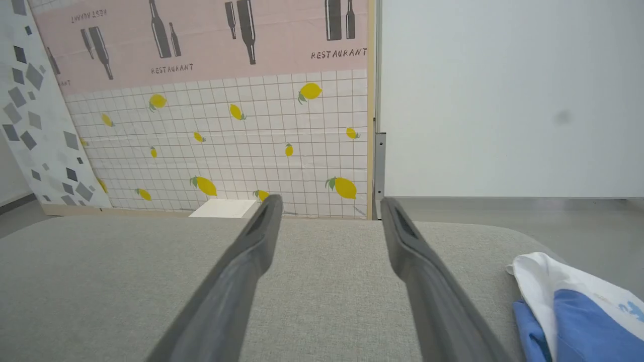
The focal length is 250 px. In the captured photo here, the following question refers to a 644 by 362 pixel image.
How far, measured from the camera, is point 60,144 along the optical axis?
1129 millimetres

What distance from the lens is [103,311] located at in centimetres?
29.1

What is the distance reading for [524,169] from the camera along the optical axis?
974mm

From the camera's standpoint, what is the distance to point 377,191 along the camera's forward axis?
3.522ft

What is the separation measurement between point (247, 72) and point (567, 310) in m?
0.933

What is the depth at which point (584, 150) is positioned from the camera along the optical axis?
2.972 ft

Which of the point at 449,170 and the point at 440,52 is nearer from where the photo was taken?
the point at 440,52

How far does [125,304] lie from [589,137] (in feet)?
4.617

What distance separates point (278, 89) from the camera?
0.853m

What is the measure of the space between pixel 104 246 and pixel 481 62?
116.1cm

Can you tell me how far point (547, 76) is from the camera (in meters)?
0.835

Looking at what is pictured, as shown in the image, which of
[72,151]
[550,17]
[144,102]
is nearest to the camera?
[550,17]

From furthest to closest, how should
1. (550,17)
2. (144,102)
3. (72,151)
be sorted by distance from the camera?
(72,151) > (144,102) > (550,17)

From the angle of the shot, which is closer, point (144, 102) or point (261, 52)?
point (261, 52)

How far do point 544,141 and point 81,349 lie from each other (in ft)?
4.358

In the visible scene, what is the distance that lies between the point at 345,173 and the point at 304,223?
500mm

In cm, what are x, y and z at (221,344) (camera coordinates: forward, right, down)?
(5.7, -2.3, 3.8)

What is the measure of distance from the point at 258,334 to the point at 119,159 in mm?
1227

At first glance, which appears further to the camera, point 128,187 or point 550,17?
point 128,187

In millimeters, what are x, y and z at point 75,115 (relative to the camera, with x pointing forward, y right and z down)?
(1050, -1086, -283)

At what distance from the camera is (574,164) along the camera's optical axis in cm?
93.2

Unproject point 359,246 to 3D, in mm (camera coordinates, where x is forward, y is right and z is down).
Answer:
(383, 59, 102)

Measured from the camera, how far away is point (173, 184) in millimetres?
1106
